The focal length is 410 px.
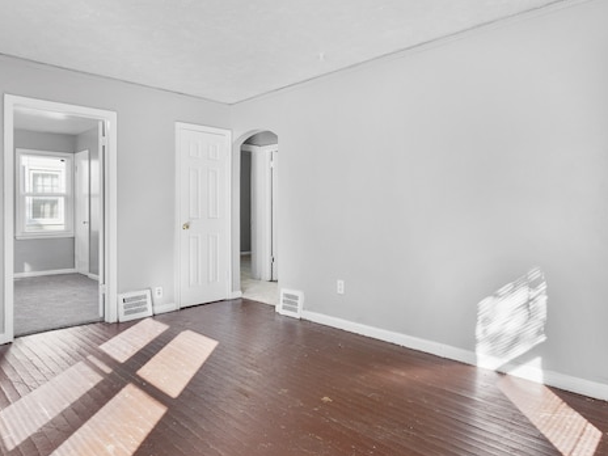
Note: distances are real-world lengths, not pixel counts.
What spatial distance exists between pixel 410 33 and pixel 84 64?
9.92 ft

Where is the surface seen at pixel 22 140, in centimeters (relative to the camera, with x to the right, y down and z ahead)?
(-477, -150, 735)

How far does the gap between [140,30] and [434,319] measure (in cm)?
326

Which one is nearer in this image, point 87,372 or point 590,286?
point 590,286

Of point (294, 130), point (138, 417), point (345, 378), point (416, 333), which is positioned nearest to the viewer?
point (138, 417)

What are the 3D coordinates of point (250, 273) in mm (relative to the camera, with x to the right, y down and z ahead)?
(-939, 809, 7587)

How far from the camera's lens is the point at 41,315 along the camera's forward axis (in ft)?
16.1

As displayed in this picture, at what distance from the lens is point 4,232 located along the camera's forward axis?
3896 millimetres

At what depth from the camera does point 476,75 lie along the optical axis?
307 cm

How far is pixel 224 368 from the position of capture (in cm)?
321

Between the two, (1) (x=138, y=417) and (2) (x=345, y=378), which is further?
(2) (x=345, y=378)

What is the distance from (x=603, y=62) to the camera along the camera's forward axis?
2472mm

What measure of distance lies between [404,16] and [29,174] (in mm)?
7308

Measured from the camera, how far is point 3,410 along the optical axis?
8.71 ft

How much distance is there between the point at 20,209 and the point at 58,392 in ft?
19.0

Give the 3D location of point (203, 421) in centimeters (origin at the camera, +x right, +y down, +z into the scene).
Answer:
(-57, 111, 246)

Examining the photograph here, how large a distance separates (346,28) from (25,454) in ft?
10.7

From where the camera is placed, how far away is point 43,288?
6.43 metres

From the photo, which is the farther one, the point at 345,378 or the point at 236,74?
the point at 236,74

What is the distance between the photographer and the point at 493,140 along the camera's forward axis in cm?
299

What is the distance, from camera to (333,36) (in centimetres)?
322

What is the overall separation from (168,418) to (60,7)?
2.74 m

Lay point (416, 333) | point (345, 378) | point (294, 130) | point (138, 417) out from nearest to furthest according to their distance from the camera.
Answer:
point (138, 417)
point (345, 378)
point (416, 333)
point (294, 130)
